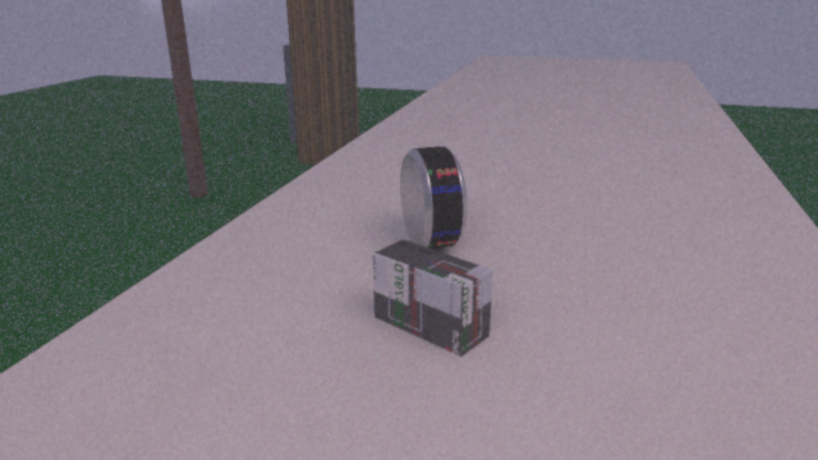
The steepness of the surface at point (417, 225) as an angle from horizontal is 90°.
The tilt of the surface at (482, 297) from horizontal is 90°.
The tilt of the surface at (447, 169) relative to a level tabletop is 39°.
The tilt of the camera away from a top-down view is 67°.
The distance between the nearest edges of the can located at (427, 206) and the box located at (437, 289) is 60 mm.
